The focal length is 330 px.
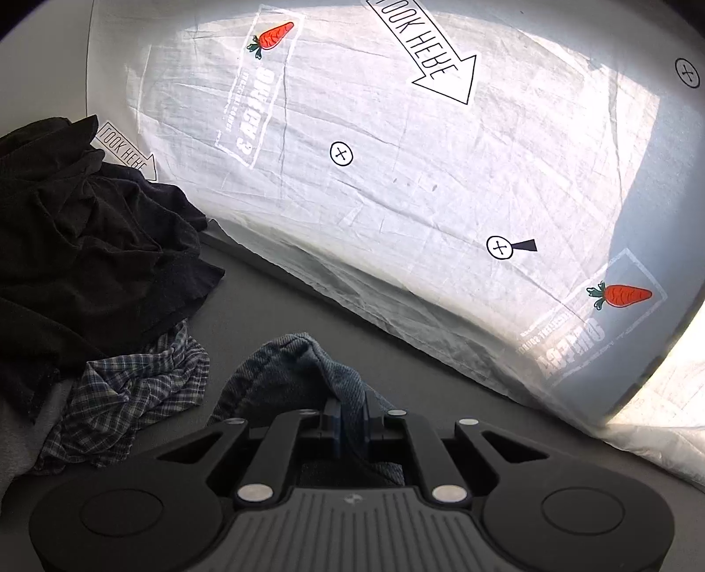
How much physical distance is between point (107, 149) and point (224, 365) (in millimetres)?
429

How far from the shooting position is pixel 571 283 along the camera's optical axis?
273 millimetres

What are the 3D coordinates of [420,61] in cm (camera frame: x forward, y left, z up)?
(22.3, -5.9, 22.8)

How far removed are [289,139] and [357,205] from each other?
0.117m

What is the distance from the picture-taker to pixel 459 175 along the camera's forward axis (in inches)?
10.77

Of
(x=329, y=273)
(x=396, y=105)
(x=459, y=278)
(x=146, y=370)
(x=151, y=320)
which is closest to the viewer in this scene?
(x=146, y=370)

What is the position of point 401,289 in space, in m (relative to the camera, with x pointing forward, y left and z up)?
(0.406, -0.059, 0.033)

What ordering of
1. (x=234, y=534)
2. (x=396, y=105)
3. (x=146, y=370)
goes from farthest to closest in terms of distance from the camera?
(x=396, y=105), (x=146, y=370), (x=234, y=534)

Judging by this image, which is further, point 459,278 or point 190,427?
point 459,278

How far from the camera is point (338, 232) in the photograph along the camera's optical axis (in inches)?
15.36

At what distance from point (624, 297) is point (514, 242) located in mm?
133

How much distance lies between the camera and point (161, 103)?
0.366m

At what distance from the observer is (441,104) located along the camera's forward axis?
0.788ft

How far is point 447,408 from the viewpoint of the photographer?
32.4 centimetres

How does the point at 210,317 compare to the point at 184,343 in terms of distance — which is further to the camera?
the point at 210,317

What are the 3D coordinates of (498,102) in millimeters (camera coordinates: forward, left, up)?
(215, -122, 181)

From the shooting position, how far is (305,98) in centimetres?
30.0

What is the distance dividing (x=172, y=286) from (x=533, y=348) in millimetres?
424

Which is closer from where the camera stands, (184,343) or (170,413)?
(170,413)

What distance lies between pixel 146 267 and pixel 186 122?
0.812 ft

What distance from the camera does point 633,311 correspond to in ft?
0.801

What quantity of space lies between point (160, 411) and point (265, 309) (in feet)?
0.613

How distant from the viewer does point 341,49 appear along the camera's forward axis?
246 millimetres
